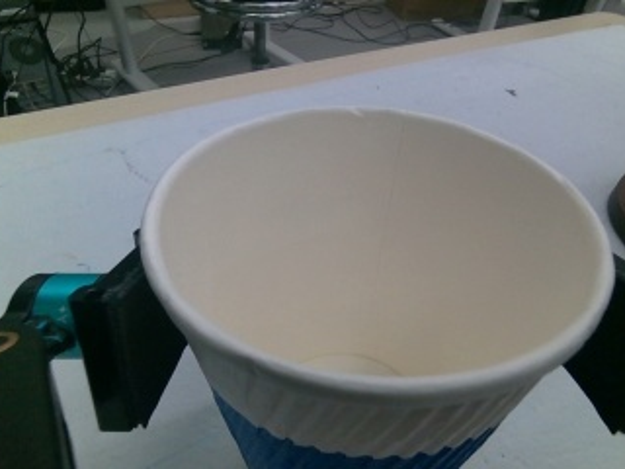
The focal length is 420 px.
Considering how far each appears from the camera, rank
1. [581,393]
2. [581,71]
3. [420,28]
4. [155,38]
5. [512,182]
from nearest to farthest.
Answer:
[512,182] → [581,393] → [581,71] → [155,38] → [420,28]

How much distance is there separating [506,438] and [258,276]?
100 millimetres

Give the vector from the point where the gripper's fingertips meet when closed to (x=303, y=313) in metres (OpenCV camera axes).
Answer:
(-0.015, 0.016, 0.006)

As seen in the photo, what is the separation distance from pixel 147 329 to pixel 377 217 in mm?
58

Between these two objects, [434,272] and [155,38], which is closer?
[434,272]

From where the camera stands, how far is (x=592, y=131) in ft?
0.933

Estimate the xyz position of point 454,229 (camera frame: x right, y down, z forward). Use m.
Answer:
(0.032, -0.001, 0.096)

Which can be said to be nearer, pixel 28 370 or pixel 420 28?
pixel 28 370

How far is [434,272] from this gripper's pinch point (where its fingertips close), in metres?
0.019

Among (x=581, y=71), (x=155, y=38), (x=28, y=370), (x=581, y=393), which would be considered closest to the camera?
(x=28, y=370)

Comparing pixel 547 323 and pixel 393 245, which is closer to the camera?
pixel 547 323

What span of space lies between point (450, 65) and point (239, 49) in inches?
67.92

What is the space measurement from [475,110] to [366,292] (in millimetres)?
230

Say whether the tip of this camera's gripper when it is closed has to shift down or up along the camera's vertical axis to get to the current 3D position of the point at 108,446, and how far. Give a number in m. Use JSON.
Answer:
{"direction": "down", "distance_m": 0.059}

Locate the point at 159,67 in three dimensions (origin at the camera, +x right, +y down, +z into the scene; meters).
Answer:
(-0.625, -0.683, 1.729)

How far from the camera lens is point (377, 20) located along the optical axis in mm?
2269

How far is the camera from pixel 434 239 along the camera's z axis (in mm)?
100

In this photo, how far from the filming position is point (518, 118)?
29.2 cm

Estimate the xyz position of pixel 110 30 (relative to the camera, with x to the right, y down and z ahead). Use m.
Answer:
(-0.923, -0.935, 1.934)

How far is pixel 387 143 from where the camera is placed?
98 mm

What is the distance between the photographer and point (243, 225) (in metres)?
0.094

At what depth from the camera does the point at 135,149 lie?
0.246m

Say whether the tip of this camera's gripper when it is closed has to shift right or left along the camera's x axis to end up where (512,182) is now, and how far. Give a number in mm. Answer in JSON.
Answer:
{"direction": "right", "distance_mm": 28}

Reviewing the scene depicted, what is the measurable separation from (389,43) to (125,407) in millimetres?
2212

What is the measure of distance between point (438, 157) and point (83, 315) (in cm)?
7.6

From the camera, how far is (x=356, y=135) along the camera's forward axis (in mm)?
97

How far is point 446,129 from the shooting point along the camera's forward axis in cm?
9.4
